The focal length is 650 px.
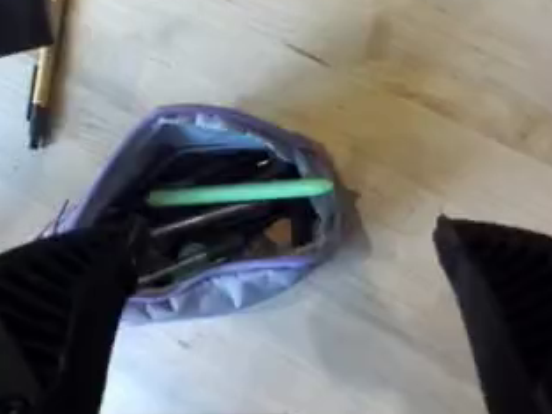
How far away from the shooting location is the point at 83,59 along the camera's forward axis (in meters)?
0.478

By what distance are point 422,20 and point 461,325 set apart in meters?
0.195

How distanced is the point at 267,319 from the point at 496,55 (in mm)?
223

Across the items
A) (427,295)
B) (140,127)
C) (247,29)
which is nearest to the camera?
(140,127)

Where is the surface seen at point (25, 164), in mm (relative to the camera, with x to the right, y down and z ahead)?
(-187, -32, 483)

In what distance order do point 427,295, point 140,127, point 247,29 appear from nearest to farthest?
point 140,127 → point 427,295 → point 247,29

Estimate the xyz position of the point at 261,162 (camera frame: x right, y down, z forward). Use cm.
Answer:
(-0.9, -2.7, 39.5)

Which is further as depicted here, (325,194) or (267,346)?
(267,346)

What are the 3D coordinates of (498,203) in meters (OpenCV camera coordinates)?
(0.135, -0.002, 0.391)

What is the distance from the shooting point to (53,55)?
484mm

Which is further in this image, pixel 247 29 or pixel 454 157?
pixel 247 29

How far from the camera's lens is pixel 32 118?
0.474 metres

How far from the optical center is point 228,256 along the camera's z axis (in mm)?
402

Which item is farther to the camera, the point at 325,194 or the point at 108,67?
the point at 108,67

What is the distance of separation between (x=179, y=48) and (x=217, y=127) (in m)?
0.137

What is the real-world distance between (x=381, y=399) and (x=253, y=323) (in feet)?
0.307

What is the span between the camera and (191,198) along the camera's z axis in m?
0.389

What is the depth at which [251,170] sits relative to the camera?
39.5cm

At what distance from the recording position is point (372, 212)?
1.347 ft

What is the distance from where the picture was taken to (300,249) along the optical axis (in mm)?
351

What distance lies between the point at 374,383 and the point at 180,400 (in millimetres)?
130

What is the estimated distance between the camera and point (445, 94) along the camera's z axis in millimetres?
406

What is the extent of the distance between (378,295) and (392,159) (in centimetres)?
8.6
